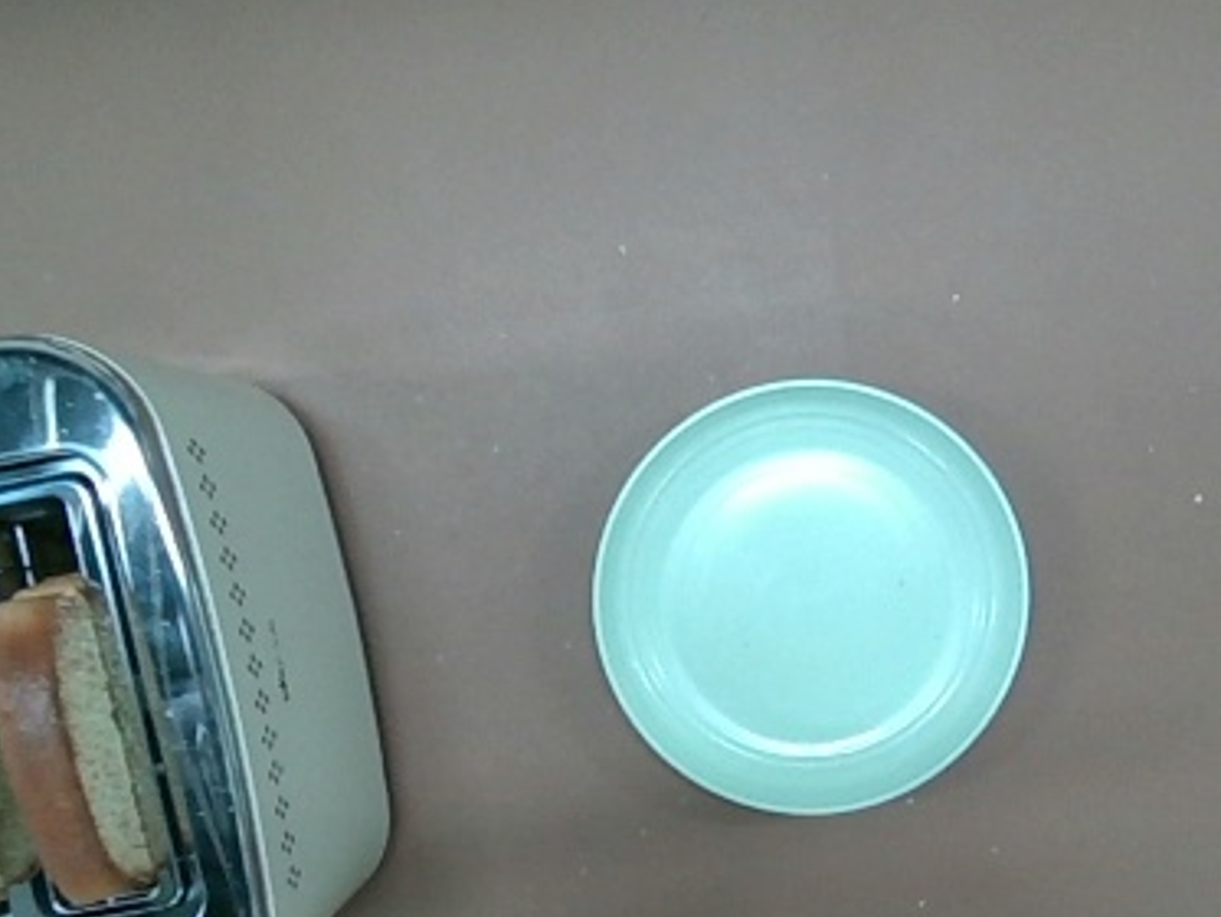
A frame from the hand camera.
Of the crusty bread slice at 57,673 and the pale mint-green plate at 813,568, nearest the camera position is the crusty bread slice.
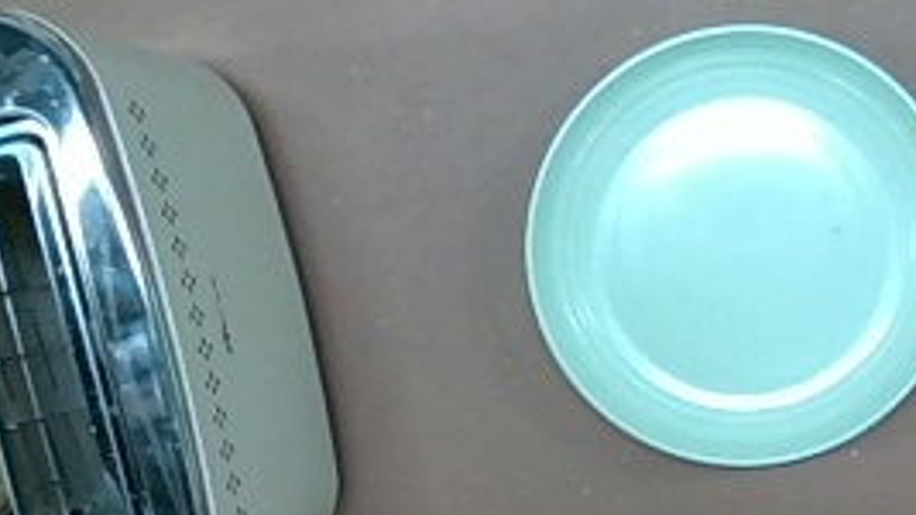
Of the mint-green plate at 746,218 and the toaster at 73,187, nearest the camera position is the toaster.
